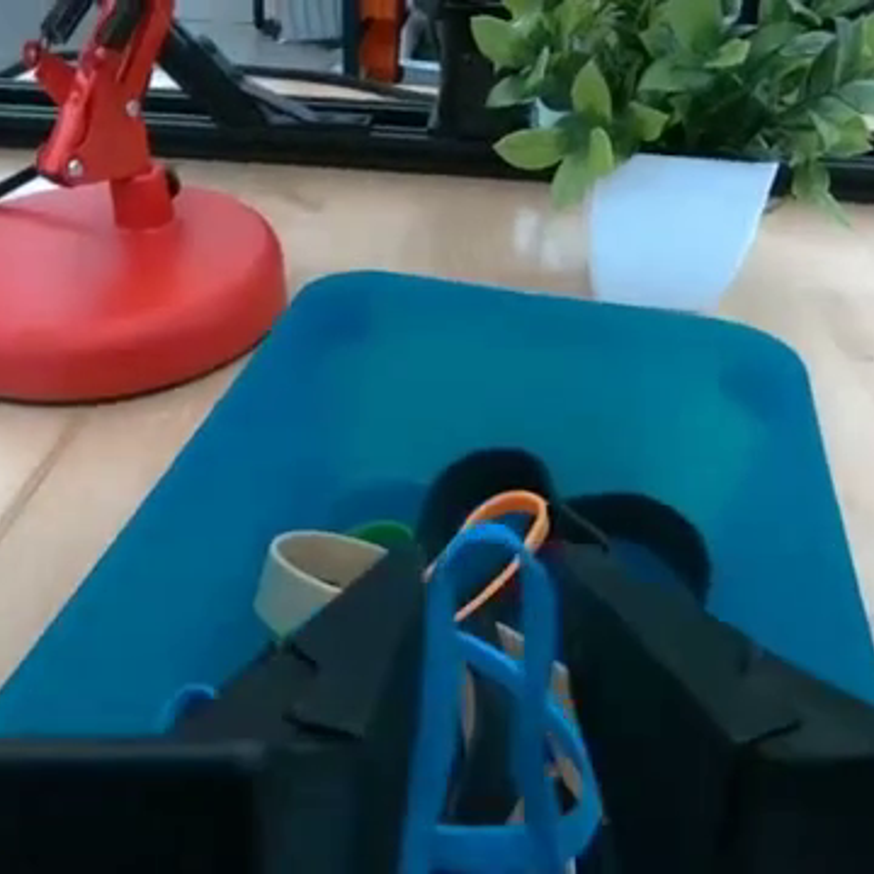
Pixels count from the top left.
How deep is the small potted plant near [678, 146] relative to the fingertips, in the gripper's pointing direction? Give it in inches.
8.5 in
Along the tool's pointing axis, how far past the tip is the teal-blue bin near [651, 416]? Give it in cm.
11.5 cm
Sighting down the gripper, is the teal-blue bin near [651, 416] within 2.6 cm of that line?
no
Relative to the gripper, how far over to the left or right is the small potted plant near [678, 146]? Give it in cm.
right 8.8 cm
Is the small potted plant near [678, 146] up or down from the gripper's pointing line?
up
